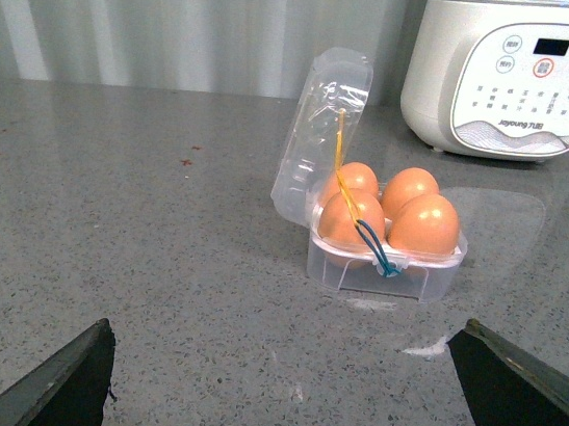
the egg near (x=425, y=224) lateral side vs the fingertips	right
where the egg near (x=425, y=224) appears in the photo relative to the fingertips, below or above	above
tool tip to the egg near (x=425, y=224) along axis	14.7 centimetres
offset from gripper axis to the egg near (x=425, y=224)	right 10.1 centimetres and down 4.5 centimetres
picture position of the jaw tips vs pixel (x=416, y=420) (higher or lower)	higher
